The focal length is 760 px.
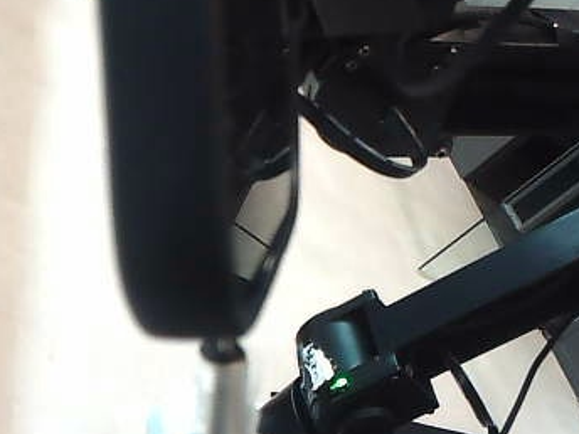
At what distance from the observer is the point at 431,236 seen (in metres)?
3.165

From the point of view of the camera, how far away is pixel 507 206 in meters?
3.579

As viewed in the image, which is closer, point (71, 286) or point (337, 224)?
point (71, 286)

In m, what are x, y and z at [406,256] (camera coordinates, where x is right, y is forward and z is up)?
(0.435, 2.854, -0.146)

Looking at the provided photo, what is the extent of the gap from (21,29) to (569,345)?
2.297 meters

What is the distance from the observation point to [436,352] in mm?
460

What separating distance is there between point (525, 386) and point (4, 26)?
191.9cm

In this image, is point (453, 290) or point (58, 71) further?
point (58, 71)

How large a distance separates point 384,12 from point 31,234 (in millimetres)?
1608

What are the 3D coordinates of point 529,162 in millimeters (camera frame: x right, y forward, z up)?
(1140, 3626, 261)

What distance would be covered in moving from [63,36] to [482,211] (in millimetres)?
2274

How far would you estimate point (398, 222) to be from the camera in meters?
2.994

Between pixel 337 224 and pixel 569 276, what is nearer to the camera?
pixel 569 276

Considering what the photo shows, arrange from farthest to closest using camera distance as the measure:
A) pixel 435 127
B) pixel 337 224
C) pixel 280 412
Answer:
pixel 337 224 > pixel 280 412 > pixel 435 127

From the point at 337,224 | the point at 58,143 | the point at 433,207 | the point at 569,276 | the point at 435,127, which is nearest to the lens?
the point at 435,127

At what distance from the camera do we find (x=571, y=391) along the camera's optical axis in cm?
302.3

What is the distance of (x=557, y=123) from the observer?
1.052 ft

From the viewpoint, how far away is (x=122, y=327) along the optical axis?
168.6cm

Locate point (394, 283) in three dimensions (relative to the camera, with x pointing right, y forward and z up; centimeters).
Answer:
(36.1, 264.3, -22.7)

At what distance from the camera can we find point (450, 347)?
18.02 inches

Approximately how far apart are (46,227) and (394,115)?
1.536 meters

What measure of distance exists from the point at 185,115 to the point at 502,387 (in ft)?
8.867

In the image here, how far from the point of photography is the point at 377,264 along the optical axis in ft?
8.657
